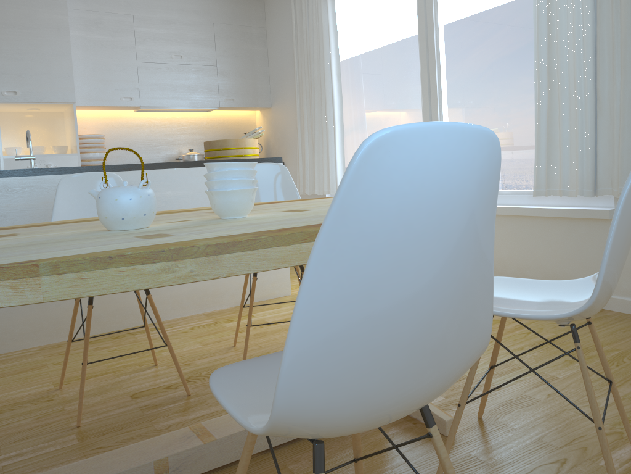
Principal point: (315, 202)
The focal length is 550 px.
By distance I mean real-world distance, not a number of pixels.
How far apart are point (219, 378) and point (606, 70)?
8.54 ft

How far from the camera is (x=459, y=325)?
846mm

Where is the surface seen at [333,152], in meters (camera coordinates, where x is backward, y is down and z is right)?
(-4.87, -0.45, 0.16)

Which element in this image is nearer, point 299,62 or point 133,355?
point 133,355

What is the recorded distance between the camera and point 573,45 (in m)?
2.87

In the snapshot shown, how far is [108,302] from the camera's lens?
10.2 ft

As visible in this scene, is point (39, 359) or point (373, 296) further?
point (39, 359)

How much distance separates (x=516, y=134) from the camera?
11.3 ft

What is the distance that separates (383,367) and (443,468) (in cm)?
32

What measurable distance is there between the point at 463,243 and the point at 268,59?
5.38 meters

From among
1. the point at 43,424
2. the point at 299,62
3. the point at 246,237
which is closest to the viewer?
the point at 246,237

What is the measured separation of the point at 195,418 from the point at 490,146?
5.17ft

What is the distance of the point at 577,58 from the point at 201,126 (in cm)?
401

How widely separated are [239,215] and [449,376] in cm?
81

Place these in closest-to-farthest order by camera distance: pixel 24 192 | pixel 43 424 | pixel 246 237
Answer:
1. pixel 246 237
2. pixel 43 424
3. pixel 24 192

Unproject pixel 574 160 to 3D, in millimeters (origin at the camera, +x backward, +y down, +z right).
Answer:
(-2895, -221, 1372)

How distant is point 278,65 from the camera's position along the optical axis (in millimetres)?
5709

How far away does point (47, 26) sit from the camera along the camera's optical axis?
4544 mm

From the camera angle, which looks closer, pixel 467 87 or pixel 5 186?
pixel 5 186

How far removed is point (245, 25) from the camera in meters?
5.73

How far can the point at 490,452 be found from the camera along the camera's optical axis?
158cm

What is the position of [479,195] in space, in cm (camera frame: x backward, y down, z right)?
(-79, -1, 24)

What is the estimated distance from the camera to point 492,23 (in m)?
3.52
